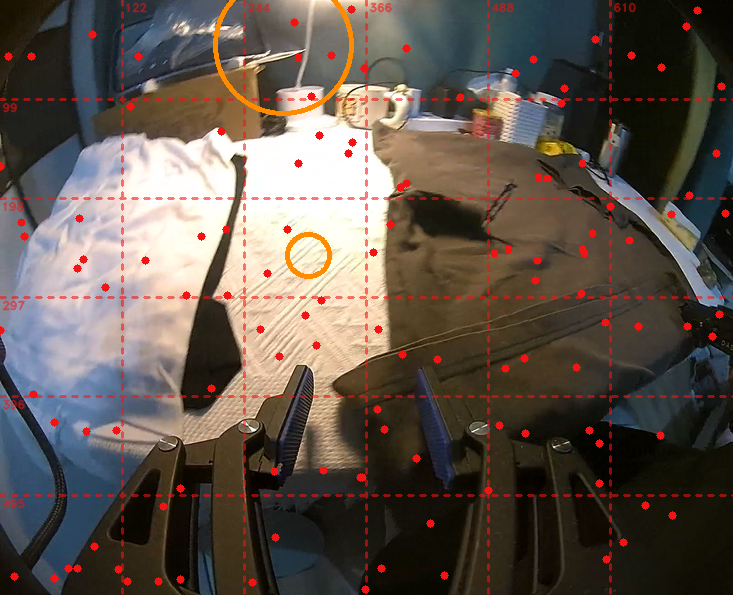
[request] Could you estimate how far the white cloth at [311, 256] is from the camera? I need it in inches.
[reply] ~7.5 inches
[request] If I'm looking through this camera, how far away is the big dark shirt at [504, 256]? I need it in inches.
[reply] ~8.0 inches
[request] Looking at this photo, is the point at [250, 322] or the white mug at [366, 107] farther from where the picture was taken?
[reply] the white mug at [366, 107]
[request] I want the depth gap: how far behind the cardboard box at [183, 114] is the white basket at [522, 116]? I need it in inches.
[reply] ~5.2 inches
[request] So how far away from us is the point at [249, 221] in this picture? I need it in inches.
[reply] ~8.4 inches
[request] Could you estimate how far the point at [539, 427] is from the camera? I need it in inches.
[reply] ~4.5 inches
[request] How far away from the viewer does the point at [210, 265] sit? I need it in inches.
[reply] ~6.6 inches
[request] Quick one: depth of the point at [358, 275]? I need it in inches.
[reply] ~7.1 inches
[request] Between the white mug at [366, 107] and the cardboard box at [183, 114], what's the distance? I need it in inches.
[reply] ~11.4 inches
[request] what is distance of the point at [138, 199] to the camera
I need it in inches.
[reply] ~7.1 inches
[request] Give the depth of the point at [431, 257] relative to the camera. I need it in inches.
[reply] ~7.5 inches
